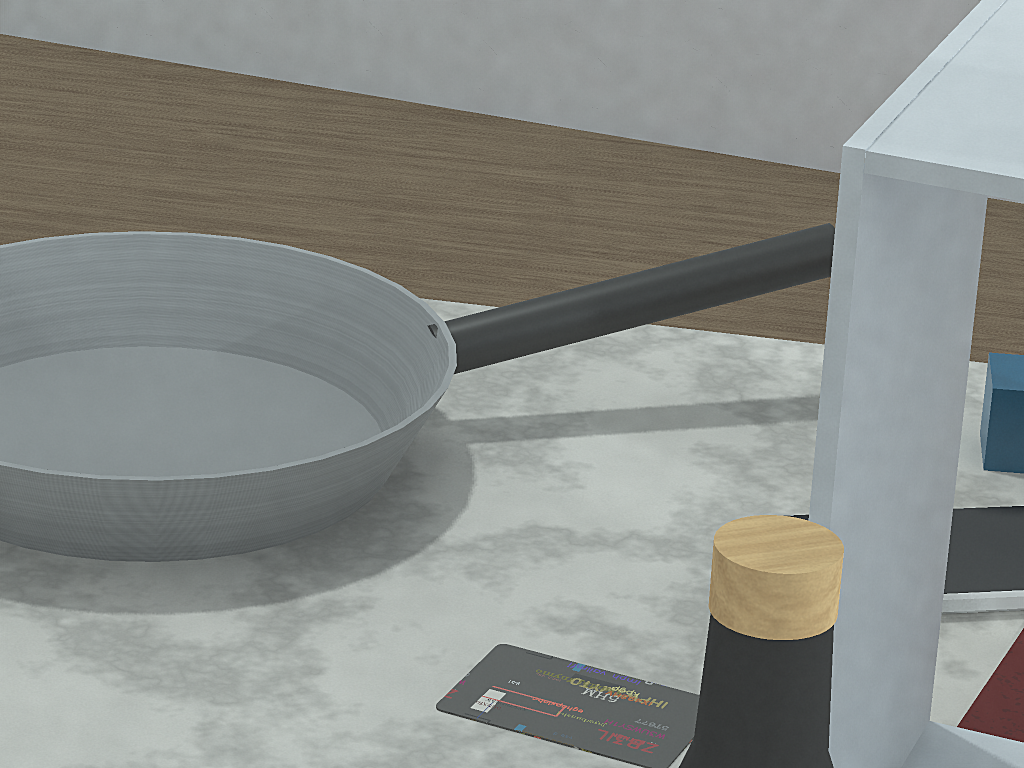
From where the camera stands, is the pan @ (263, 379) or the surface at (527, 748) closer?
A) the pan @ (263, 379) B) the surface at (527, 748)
B
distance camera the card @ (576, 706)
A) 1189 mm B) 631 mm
A
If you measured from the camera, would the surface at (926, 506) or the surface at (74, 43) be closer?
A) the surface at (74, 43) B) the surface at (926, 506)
B
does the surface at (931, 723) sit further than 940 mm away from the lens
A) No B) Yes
B
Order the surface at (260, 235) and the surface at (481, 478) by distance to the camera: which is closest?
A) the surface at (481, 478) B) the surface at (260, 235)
A
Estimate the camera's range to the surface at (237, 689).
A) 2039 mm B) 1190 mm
B
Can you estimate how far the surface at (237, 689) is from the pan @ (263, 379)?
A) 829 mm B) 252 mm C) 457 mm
B
